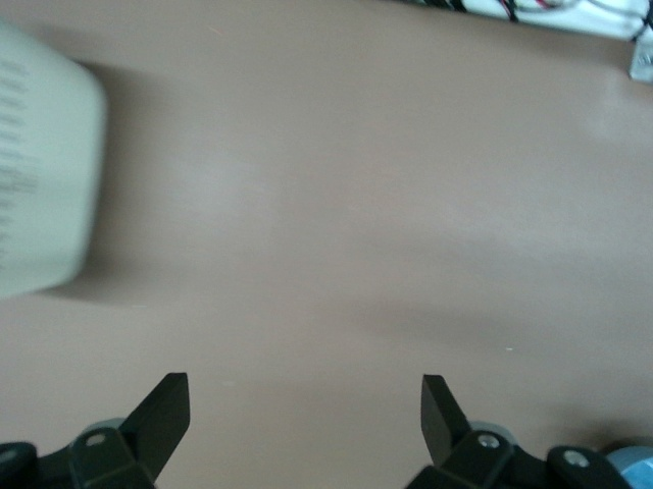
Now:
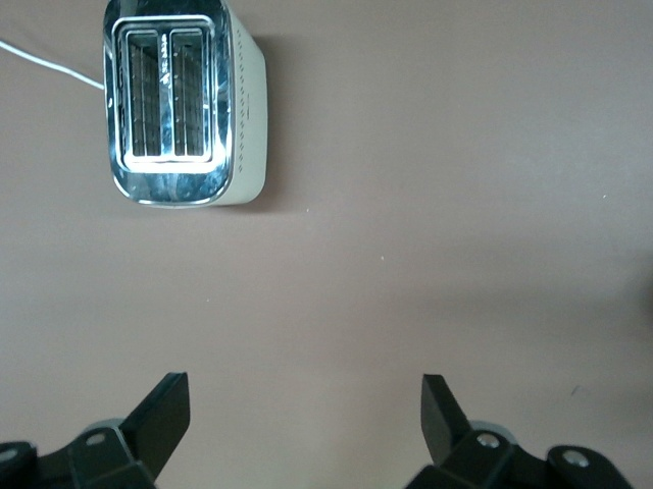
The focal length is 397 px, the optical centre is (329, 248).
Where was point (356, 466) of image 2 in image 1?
out of view
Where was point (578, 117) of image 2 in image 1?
[495, 252]
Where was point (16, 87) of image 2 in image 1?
out of view
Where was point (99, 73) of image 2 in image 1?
out of view
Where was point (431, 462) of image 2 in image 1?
on the gripper
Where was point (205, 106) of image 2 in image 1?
out of view
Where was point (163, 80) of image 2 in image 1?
out of view
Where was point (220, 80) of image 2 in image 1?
out of view
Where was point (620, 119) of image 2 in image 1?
[542, 264]
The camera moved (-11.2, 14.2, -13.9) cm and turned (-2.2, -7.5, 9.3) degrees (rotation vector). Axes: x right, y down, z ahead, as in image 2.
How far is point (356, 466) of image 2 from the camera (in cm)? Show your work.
In image 1: out of view, so can't triangulate
Depth by eye ≈ 65.6 cm
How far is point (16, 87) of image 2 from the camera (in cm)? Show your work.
In image 1: out of view, so can't triangulate
Depth by eye ≈ 64.1 cm
